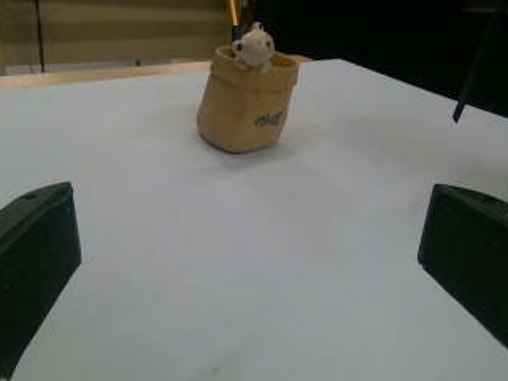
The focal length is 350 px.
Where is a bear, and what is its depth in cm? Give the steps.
Position in the image: (254, 46)
Opposite edges: (239, 67), (270, 38)
Span in pixels = √((270 − 239)² + (67 − 38)²) = 42 px
True span ≈ 3.1 cm
Depth = focal length × true span ÷ span in pixels = 350 × 3.1 ÷ 42 = 25.8 cm
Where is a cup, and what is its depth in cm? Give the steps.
Position in the image: (245, 100)
Opposite edges: (205, 89), (287, 111)
Span in pixels = √((287 − 205)² + (111 − 89)²) = 85 px
True span ≈ 7.5 cm
Depth = focal length × true span ÷ span in pixels = 350 × 7.5 ÷ 85 = 30.9 cm
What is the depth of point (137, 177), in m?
0.26
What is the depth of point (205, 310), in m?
0.17
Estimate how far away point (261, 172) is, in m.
0.29
